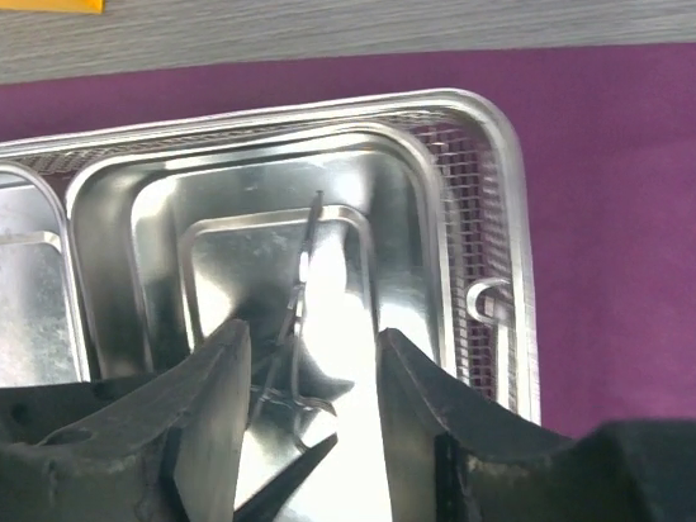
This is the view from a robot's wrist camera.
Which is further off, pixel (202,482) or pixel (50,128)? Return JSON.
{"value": "pixel (50,128)"}

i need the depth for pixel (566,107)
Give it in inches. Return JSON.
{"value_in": 9.6}

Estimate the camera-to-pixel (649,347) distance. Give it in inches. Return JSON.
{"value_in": 9.9}

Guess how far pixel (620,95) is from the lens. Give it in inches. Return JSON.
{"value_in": 9.5}

